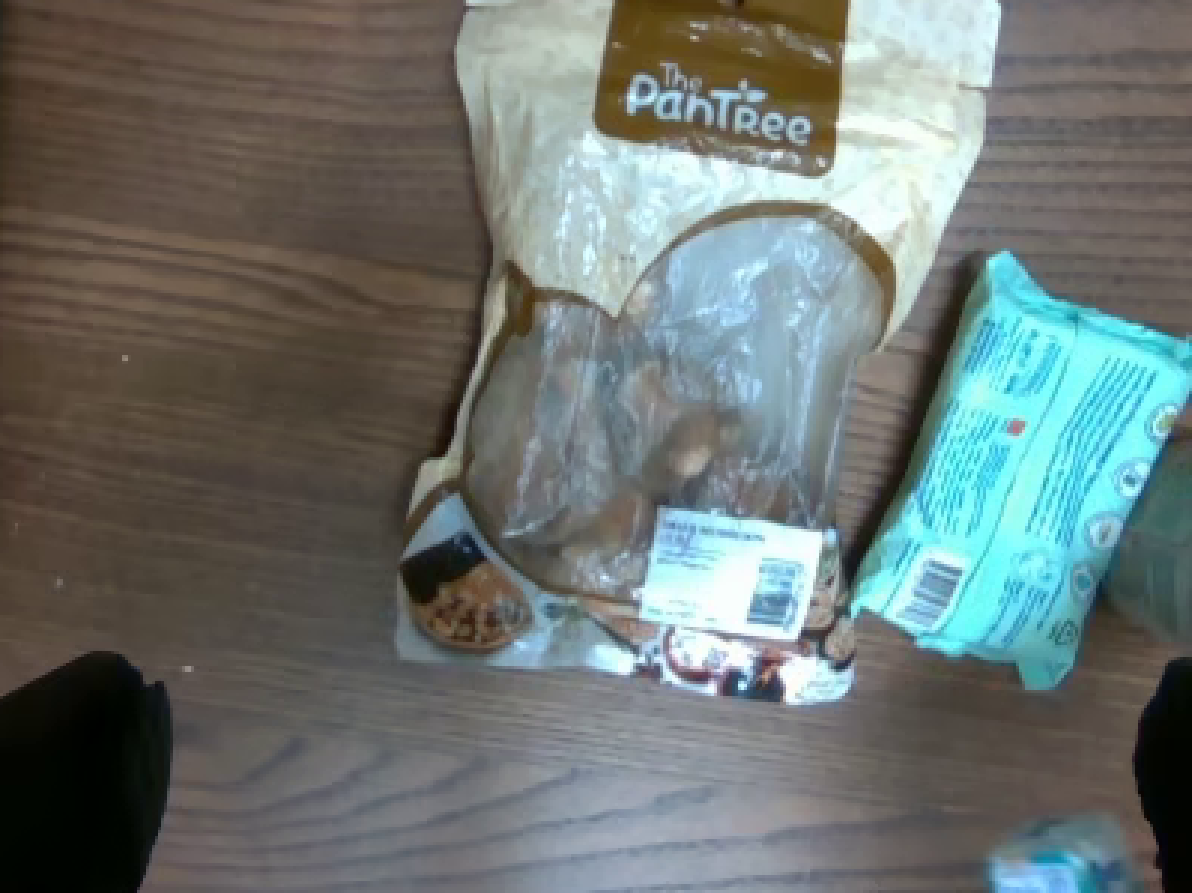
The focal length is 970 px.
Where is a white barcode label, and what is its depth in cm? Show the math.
Pixel: (733, 565)
Endpoints: (652, 563), (811, 586)
Size in pixels = sqrt((811 - 652)^2 + (586 - 563)^2) = 161 px
Real size: about 4.8 cm
Distance = focal length * real size / size in pixels = 970 * 4.8 / 161 = 28.9 cm
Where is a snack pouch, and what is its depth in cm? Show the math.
Pixel: (1068, 383)
Endpoints: (945, 653), (1094, 311)
Size in pixels = sqrt((1094 - 945)^2 + (653 - 311)^2) = 373 px
Real size: about 11.9 cm
Distance = focal length * real size / size in pixels = 970 * 11.9 / 373 = 30.9 cm
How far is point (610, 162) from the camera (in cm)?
27.1
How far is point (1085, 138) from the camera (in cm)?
30.9
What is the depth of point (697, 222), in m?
0.28
